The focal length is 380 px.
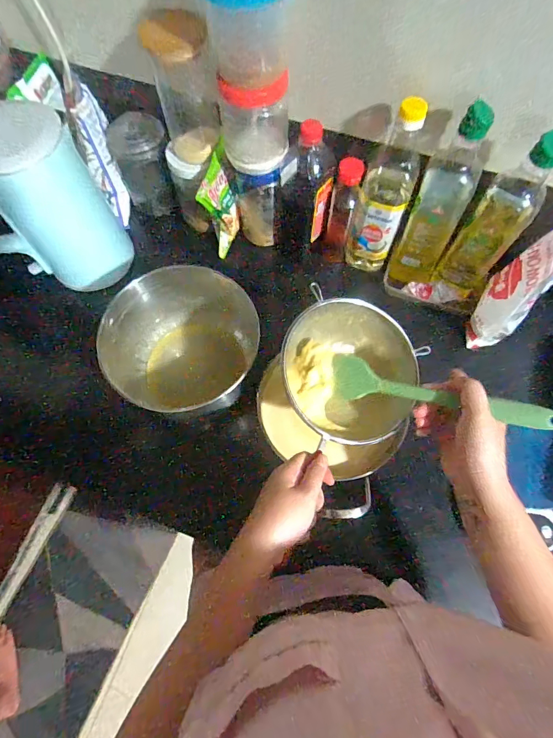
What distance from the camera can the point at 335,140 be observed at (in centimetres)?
55.0

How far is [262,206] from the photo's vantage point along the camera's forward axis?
0.65m

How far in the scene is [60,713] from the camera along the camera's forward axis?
115.3 cm

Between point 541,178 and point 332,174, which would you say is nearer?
point 541,178

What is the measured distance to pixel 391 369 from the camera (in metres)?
0.51

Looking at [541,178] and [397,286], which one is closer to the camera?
[541,178]

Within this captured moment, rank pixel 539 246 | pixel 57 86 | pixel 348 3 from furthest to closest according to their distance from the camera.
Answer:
1. pixel 57 86
2. pixel 539 246
3. pixel 348 3

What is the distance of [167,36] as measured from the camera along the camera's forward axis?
0.49 meters

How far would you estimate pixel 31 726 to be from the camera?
1132mm

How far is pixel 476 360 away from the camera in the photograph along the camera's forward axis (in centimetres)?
68.5

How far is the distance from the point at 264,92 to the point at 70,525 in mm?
1370

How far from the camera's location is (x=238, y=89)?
512 millimetres

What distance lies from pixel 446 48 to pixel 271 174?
0.875ft

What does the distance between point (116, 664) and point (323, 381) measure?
50.06 inches

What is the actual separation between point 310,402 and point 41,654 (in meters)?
1.35

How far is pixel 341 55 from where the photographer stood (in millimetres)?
487

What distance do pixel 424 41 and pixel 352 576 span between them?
2.118ft

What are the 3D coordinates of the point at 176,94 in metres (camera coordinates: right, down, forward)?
(-0.142, -0.390, 0.542)

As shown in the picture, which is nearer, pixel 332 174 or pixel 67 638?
pixel 332 174

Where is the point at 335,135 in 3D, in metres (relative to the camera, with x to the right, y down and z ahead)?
(0.084, -0.335, 0.547)

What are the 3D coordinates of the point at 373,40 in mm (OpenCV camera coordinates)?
(119, -405, 470)

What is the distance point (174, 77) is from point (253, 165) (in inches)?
5.88

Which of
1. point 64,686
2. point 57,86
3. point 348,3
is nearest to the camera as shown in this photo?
point 348,3
